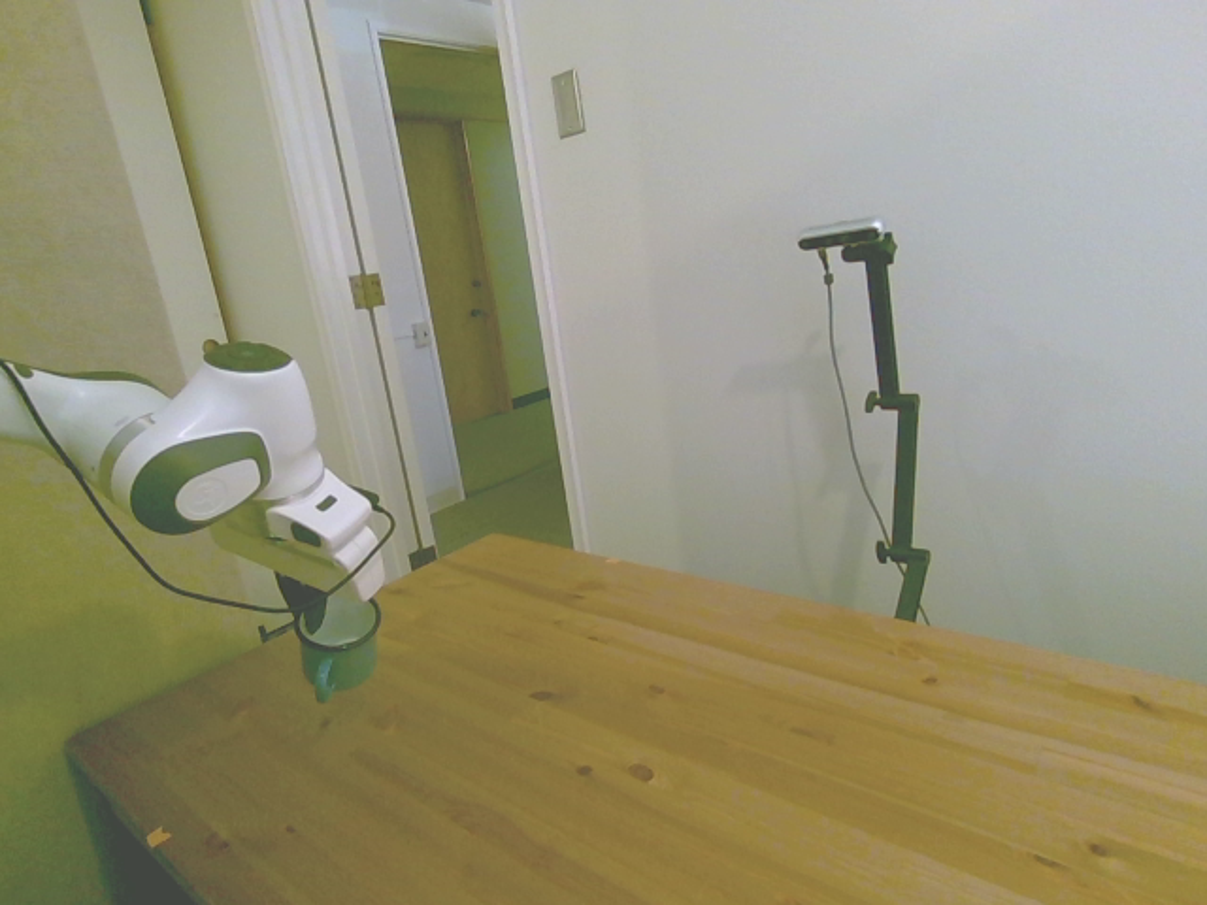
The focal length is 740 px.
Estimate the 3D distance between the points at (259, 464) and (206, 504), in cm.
5.1
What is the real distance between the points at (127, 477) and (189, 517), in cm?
5.3
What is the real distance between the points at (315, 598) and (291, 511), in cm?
15.2
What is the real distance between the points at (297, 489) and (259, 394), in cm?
10.5
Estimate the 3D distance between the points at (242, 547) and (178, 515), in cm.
20.0
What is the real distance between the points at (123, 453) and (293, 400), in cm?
13.3
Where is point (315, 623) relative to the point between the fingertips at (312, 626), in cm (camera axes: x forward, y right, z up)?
-1.2, 0.9, 0.7
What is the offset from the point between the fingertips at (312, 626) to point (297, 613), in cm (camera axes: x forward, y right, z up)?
-2.3, -0.7, 2.0
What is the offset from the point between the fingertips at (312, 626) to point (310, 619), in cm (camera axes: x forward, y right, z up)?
-2.8, 0.9, 1.5
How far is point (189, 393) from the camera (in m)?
0.603
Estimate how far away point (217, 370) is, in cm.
60.8
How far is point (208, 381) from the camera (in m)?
0.606
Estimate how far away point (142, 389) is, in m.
0.645
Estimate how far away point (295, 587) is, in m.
0.783
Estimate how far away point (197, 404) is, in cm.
59.7
